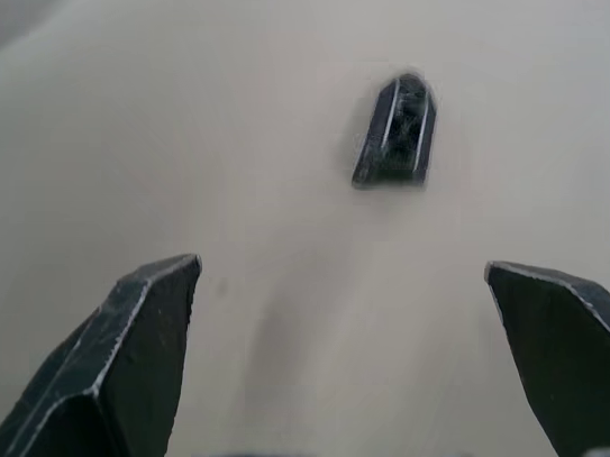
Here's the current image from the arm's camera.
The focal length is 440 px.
The scene depth at point (x=325, y=182) is 18 cm.
The vector from point (x=511, y=336) to point (x=365, y=321) has a length of 6 cm.
Point (x=162, y=423) lies at roughly 8 cm from the camera.
In camera coordinates, point (x=380, y=222) has a depth of 17 cm.
In the real scene, point (x=382, y=303) and point (x=380, y=222) are separated by 3 cm, point to point.
